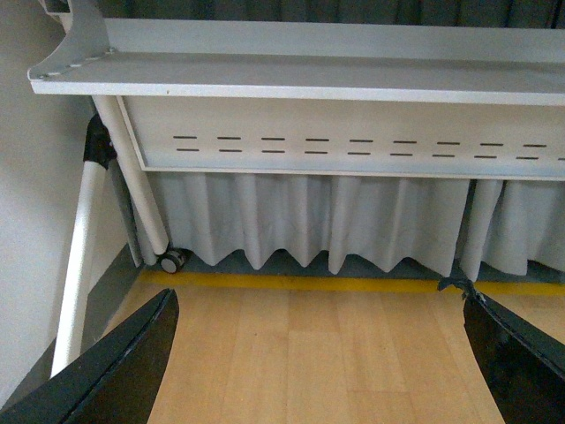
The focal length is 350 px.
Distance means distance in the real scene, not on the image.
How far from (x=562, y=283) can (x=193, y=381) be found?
3.085ft

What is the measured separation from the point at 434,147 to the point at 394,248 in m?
0.278

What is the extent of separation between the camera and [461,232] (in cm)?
86.8

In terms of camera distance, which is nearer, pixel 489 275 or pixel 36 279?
pixel 36 279

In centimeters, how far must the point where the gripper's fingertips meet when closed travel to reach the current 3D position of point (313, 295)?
80.1

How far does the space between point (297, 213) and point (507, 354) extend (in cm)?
76.4

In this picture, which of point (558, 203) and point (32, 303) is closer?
point (32, 303)

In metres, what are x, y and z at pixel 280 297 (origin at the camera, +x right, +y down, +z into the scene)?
(-0.005, 0.198, 0.872)

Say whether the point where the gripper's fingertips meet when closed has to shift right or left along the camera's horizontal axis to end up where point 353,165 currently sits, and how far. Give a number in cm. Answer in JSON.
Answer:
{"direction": "right", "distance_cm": 14.4}

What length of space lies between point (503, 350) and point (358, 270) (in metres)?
0.888

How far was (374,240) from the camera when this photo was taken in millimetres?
906

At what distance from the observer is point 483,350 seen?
8.8 cm

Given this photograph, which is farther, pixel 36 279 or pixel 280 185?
pixel 280 185

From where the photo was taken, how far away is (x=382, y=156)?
74.2 centimetres

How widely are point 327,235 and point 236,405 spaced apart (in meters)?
0.439

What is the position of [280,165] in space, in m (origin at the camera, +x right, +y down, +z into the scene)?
(-0.004, -0.110, 0.758)

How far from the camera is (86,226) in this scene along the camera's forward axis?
1.925 feet

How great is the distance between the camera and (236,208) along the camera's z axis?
0.880 meters

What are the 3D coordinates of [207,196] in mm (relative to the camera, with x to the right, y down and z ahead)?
(-176, -48, 825)

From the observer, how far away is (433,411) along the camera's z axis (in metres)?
0.643

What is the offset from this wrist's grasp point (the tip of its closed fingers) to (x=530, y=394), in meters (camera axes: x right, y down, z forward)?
(0.045, 0.017, -0.026)

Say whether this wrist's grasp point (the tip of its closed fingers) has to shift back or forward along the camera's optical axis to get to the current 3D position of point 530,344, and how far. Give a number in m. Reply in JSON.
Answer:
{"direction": "back", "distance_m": 0.027}

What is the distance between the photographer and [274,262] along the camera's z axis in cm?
97.0

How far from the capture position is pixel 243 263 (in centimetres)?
96.8

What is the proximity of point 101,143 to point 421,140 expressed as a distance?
61.8 centimetres
